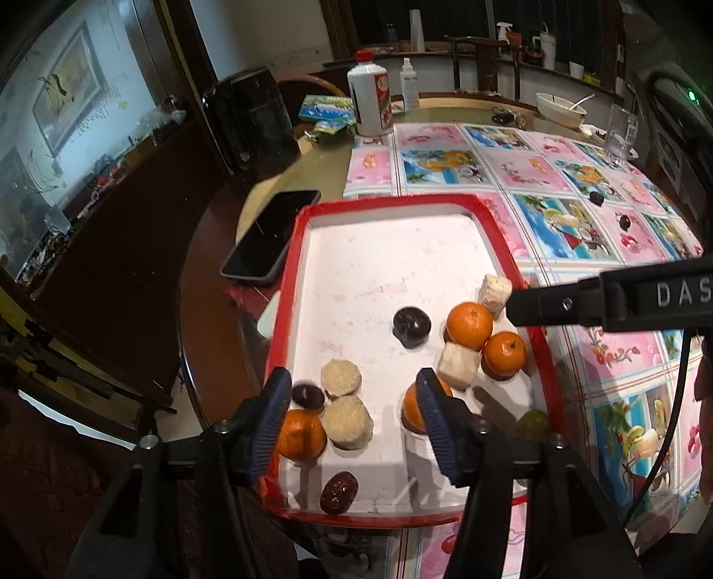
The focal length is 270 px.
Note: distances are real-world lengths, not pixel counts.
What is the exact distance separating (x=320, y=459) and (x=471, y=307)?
15.6 cm

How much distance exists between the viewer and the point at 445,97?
72.7 cm

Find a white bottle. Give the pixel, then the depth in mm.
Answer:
(369,100), 414 mm

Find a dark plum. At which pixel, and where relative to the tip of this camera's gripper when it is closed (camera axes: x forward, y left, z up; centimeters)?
(410, 326), offset (6.8, -4.2, 1.6)

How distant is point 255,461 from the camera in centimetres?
6.6

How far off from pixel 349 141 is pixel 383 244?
1.082ft

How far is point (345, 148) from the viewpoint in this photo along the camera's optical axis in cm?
46.2

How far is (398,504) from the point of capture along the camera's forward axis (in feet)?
0.477

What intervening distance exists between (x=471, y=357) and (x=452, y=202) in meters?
0.190

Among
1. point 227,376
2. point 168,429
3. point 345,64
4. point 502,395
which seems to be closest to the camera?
point 502,395

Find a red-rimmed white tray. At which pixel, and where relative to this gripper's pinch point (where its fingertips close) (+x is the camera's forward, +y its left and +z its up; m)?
(285, 285), offset (0.105, 0.059, 0.049)

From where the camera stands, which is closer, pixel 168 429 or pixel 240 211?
pixel 240 211

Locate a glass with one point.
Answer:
(620, 133)

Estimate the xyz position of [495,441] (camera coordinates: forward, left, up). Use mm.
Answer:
(65, -42, -41)

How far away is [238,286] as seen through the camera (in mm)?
301

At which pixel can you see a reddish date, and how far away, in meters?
(339, 492), 0.142 meters

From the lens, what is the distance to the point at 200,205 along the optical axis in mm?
1217

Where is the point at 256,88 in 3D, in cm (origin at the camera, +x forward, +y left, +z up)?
(37.4, 18.1, 39.5)

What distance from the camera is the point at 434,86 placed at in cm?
114.1

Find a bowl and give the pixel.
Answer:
(560, 109)

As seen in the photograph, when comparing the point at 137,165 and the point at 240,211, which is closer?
the point at 240,211

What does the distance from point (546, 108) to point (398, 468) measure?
0.958 m

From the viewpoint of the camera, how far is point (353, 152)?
1.445 feet
